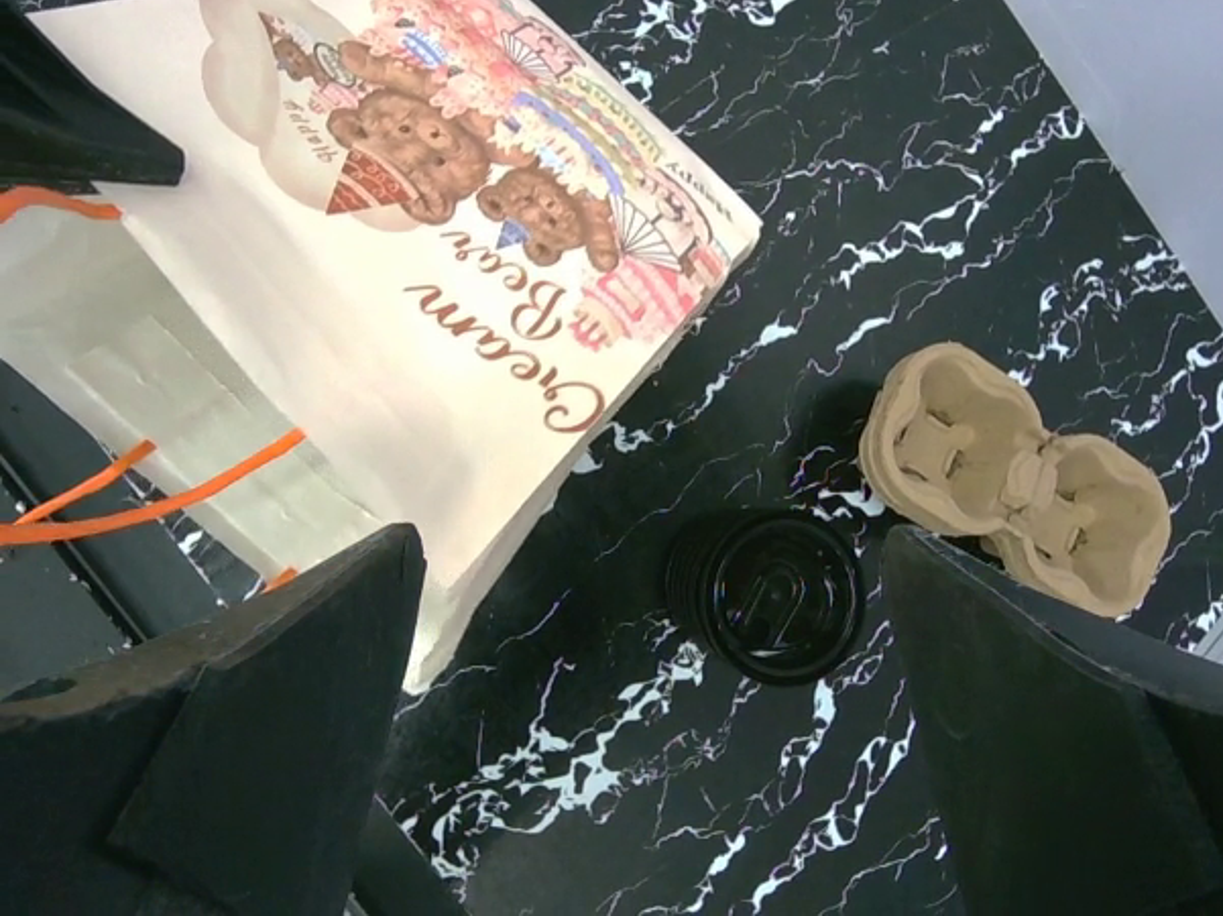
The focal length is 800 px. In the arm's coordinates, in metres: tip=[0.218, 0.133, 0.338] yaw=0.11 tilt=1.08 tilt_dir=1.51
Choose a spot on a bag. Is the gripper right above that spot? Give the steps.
Bag: pixel (432, 243)
Where the gripper would land: (486, 568)
Error right in the image ≈ -0.040 m
Error up in the image ≈ 0.117 m
Image right, in the arm's axes = (cos(yaw), sin(yaw)) = (cos(0.11), sin(0.11)) = (0.994, 0.110)
Image up, in the arm's axes = (-sin(yaw), cos(yaw)) = (-0.110, 0.994)
Move = error right × image right + error up × image up = -0.040 × (0.994, 0.110) + 0.117 × (-0.110, 0.994) = (-0.053, 0.112) m
New position = tip + move = (0.218, 0.133) + (-0.053, 0.112) = (0.165, 0.245) m
Length of the move = √((-0.053)² + 0.112²) = 0.124 m
Lined up (within 0.02 m)? 0.124 ≥ 0.02, so no
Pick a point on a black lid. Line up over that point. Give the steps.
Black lid: pixel (780, 605)
Where the gripper would land: (486, 568)
Error right in the image ≈ 0.146 m
Error up in the image ≈ -0.020 m
Image right, in the arm's axes = (cos(yaw), sin(yaw)) = (cos(0.11), sin(0.11)) = (0.994, 0.110)
Image up, in the arm's axes = (-sin(yaw), cos(yaw)) = (-0.110, 0.994)
Move = error right × image right + error up × image up = 0.146 × (0.994, 0.110) + (-0.020) × (-0.110, 0.994) = (0.147, -0.004) m
New position = tip + move = (0.218, 0.133) + (0.147, -0.004) = (0.365, 0.129) m
Length of the move = √(0.147² + (-0.004)²) = 0.147 m
Lined up before moving (within 0.02 m)? 0.147 ≥ 0.02, so no
